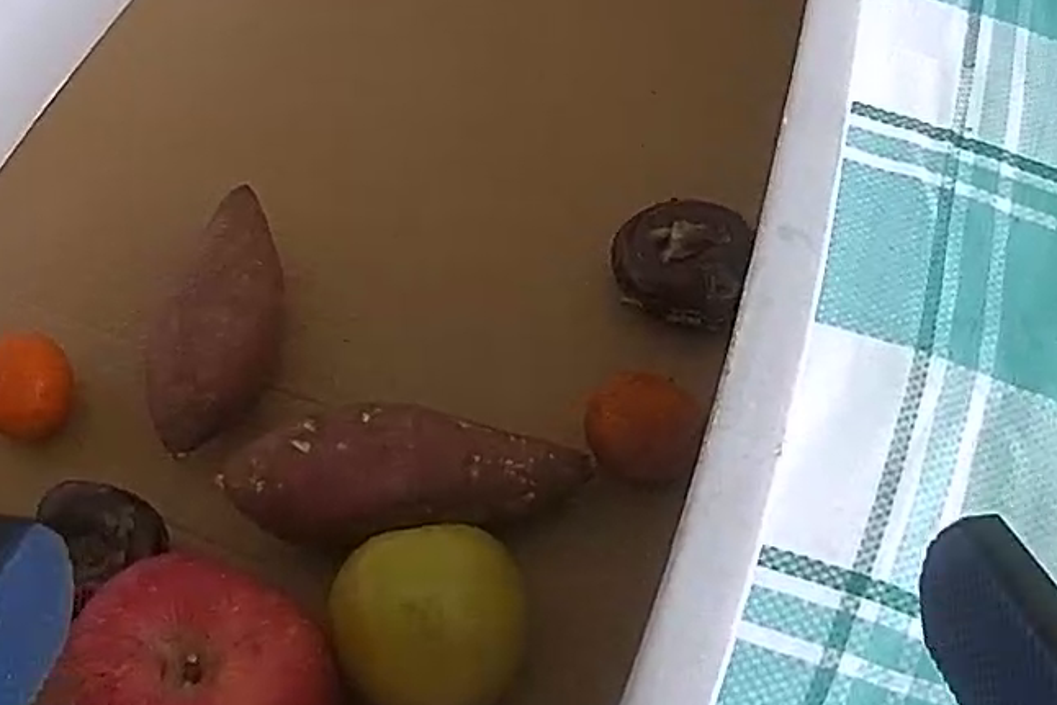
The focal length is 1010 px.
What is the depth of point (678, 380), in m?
0.297
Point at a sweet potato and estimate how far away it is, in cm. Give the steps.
Pixel: (342, 476)
Edges: (228, 496), (558, 445)
Size in pixels = sqrt((558 - 228)**2 + (496 - 445)**2) = 334 px
Physical size ~ 8.8 cm
Depth = focal length * physical size / size in pixels = 1010 * 8.8 / 334 = 26.6 cm
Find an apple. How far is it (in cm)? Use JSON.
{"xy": [197, 682], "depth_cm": 20.7}
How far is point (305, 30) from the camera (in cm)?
40.5
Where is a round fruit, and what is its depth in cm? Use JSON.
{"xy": [424, 609], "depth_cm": 22.4}
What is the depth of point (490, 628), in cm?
22.6
